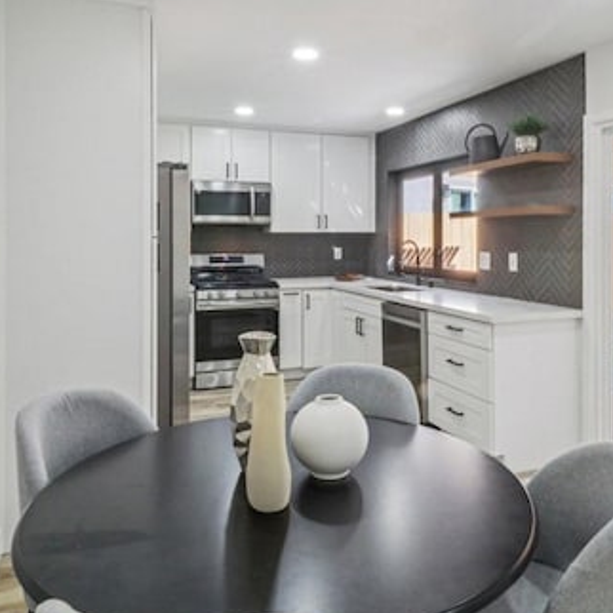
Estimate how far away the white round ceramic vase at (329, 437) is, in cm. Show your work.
Endpoints: (329, 393), (329, 481)
Actual size ≈ 21.0 cm
Apparent size = 481 − 393 = 88 px
Focal length ≈ 610 px
Depth = focal length × actual size ÷ apparent size = 610 × 21.0 ÷ 88 = 145.6 cm
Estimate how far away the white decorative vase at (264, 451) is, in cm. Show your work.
Endpoints: (268, 372), (267, 513)
Actual size ≈ 30.1 cm
Apparent size = √((268 − 267)² + (513 − 372)²) = 141 px
Depth = focal length × actual size ÷ apparent size = 610 × 30.1 ÷ 141 = 130.2 cm
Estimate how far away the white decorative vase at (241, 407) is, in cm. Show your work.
Endpoints: (259, 331), (242, 468)
Actual size ≈ 34.3 cm
Apparent size = √((259 − 242)² + (468 − 331)²) = 138 px
Depth = focal length × actual size ÷ apparent size = 610 × 34.3 ÷ 138 = 151.6 cm
